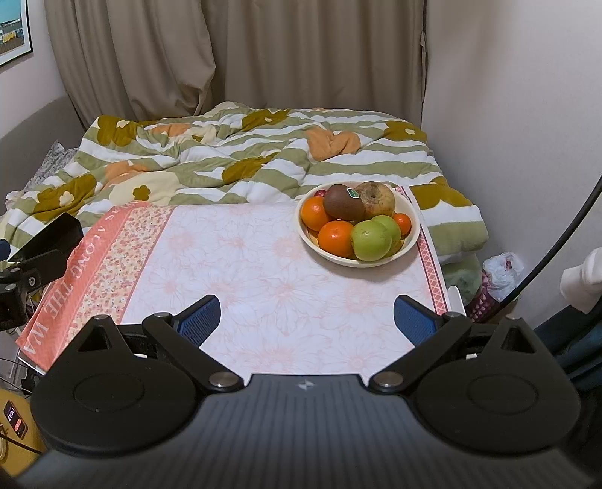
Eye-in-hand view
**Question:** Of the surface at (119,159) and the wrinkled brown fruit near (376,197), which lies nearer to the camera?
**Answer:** I'd say the wrinkled brown fruit near (376,197).

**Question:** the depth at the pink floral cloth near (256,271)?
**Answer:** About 40.9 centimeters.

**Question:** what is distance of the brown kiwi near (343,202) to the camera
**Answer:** 39.6 centimeters.

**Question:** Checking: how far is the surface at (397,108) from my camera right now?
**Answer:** Estimated at 145.0 centimeters.

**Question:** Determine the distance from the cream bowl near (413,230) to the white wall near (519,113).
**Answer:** Roughly 60.6 centimeters in a straight line.

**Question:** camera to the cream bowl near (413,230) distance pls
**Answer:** Its depth is about 41.9 centimeters.

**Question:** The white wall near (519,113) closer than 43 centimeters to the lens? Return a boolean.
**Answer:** False

